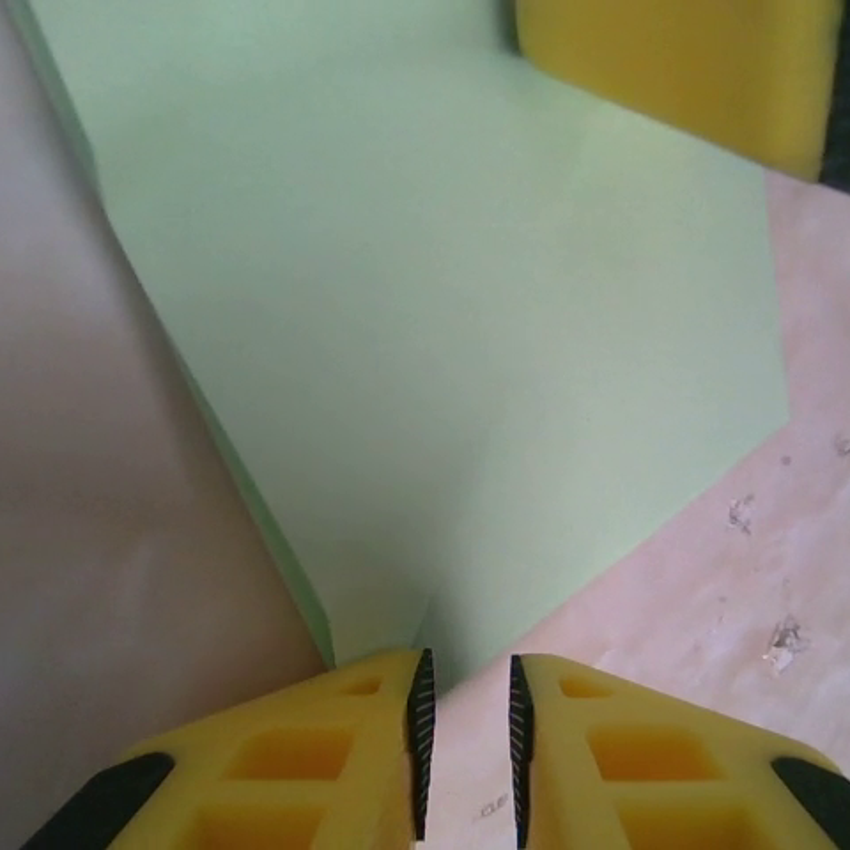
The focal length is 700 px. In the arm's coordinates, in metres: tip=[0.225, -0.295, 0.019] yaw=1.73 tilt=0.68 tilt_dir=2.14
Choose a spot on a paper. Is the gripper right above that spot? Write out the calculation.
Paper: at (464, 300)
Spot straight below the gripper: (449, 667)
Offset right in the image: about 0.002 m
Offset up in the image: about 0.050 m
Image right, in the arm's axes = (cos(yaw), sin(yaw)) = (cos(1.73), sin(1.73)) = (-0.159, 0.987)
Image up, in the arm's axes = (-sin(yaw), cos(yaw)) = (-0.987, -0.159)
Move = offset right * image right + offset up * image up = 0.002 * (-0.159, 0.987) + 0.050 * (-0.987, -0.159) = (-0.050, -0.006) m
Goal = tip + move = (0.225, -0.295) + (-0.050, -0.006) = (0.175, -0.301) m
Distance to move = sqrt((-0.050)^2 + (-0.006)^2) = 0.050 m
Lined up (within 0.02 m)? 0.050 >= 0.02, so no
